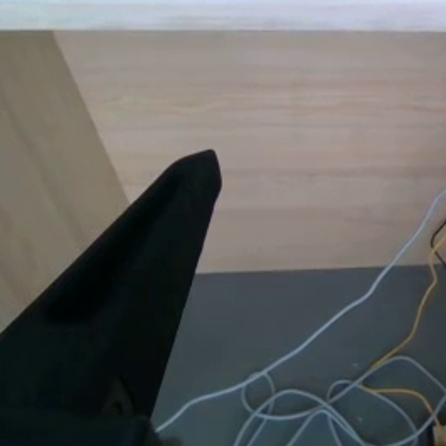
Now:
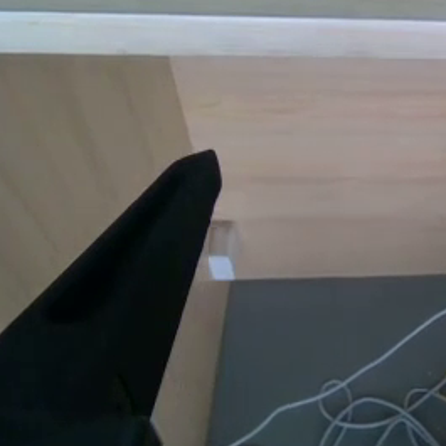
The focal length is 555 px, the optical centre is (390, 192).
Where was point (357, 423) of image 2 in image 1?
[278, 414]
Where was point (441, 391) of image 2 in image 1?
[364, 382]
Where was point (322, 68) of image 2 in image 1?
[215, 61]
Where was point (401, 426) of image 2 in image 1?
[321, 417]
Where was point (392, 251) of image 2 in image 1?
[320, 244]
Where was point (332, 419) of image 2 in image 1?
[252, 411]
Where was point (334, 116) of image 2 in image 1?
[234, 110]
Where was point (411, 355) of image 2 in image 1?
[336, 347]
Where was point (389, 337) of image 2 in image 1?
[315, 329]
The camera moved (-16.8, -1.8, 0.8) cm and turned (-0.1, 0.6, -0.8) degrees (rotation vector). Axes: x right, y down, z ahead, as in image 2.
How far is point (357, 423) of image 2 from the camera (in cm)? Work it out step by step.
In image 1: (278, 414)
Lens distortion: small
Corrected for the turn = (278, 414) rotated by (0.1, -0.6, 0.8) degrees = (269, 412)
Disparity in x = 269 − 357 = -88 px
Pixels from centre = 269 − 390 = -121 px
Depth = (focal length × move right − pixels from centre × move ahead) / disparity = (555 × (-16.8) − (-121) × 0.8) / (-88) = (-9324 − (-96.8)) / (-88) = -9227.2 / (-88) = 104.9 cm
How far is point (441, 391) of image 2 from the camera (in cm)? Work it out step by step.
In image 1: (364, 382)
Lens distortion: small
Corrected for the turn = (364, 382) rotated by (0.1, -0.6, 0.8) degrees = (356, 381)
Disparity in x = 356 − 441 = -85 px
Pixels from centre = 356 − 390 = -34 px
Depth = (focal length × move right − pixels from centre × move ahead) / disparity = (555 × (-16.8) − (-34) × 0.8) / (-85) = (-9324 − (-27.2)) / (-85) = -9296.8 / (-85) = 109.4 cm
